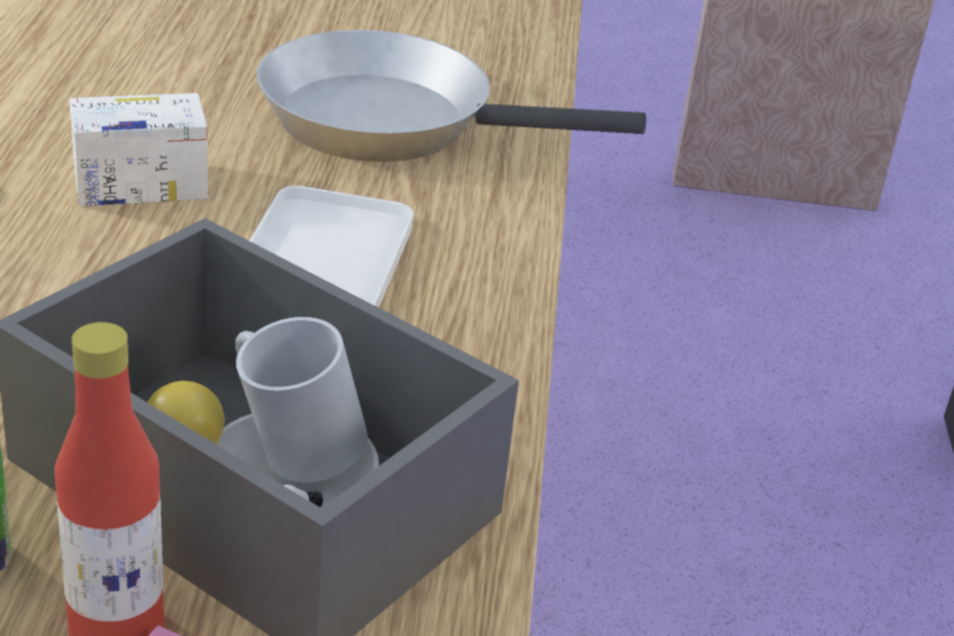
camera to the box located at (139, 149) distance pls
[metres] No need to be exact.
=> Around 1.4 metres.
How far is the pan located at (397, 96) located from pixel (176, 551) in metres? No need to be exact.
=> Around 0.7 metres.
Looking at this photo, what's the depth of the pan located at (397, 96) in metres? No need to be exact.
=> Around 1.6 metres.
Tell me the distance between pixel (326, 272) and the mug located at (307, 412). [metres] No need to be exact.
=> Around 0.3 metres.
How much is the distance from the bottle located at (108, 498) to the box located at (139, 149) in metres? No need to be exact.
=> Around 0.6 metres.
